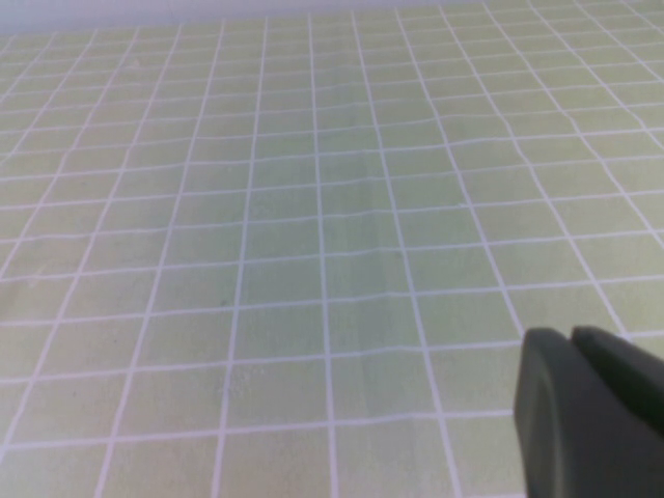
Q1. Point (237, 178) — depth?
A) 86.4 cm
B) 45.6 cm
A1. B

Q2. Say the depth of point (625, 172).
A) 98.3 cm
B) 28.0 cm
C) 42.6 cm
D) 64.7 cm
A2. C

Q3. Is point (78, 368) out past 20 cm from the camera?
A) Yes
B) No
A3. A

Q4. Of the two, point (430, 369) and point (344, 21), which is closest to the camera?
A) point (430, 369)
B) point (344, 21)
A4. A

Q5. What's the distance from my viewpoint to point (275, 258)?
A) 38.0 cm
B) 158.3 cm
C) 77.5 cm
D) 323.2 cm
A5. A

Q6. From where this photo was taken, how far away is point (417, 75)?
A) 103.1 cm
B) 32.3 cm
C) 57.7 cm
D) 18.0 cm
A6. C

